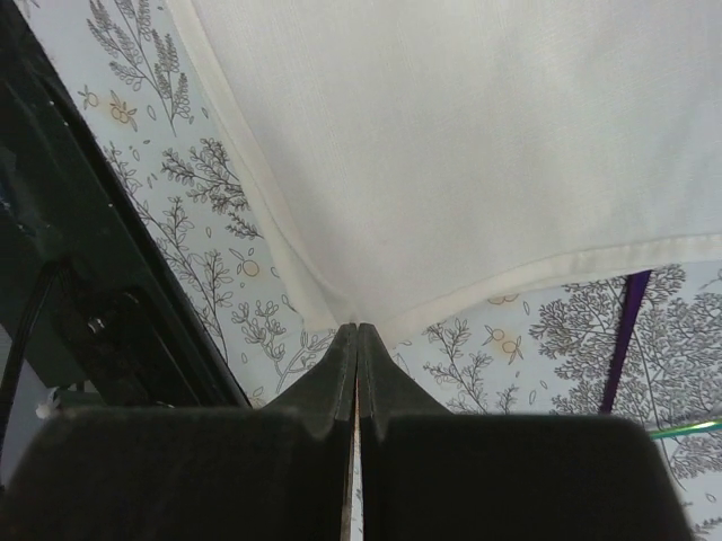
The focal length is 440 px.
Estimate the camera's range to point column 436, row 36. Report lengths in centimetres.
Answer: Depth: 17.0 centimetres.
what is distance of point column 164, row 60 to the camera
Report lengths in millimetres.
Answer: Roughly 194 millimetres from the viewpoint.
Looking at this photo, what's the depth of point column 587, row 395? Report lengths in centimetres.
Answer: 22.2 centimetres.
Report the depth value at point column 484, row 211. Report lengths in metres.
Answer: 0.195 metres from the camera.
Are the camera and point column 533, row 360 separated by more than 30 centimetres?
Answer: No.
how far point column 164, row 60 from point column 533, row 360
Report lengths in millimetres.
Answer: Best guess: 222 millimetres.
